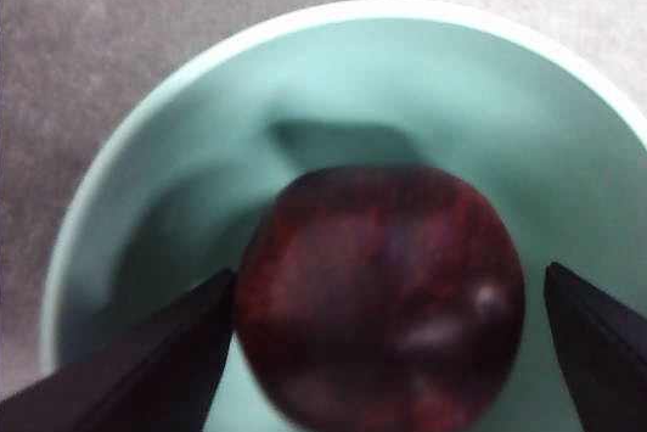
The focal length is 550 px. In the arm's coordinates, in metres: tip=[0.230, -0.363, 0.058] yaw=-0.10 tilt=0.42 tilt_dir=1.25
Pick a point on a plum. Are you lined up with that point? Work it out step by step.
Plum: at (378, 307)
Spot straight below the gripper: (397, 282)
Gap right in the picture ≈ -0.006 m
Gap up in the picture ≈ 0.001 m
Picture right, in the arm's axes = (cos(yaw), sin(yaw)) = (cos(-0.10), sin(-0.10)) = (0.995, -0.100)
Picture up, in the arm's axes = (-sin(yaw), cos(yaw)) = (0.100, 0.995)
Move = gap right · picture right + gap up · picture up = -0.006 · (0.995, -0.100) + 0.001 · (0.100, 0.995) = (-0.006, 0.002) m
New position = tip + move = (0.230, -0.363) + (-0.006, 0.002) = (0.224, -0.361) m
Length of the move = √((-0.006)² + 0.002²) = 0.006 m
Lined up (within 0.02 m)? 0.006 < 0.02, so yes
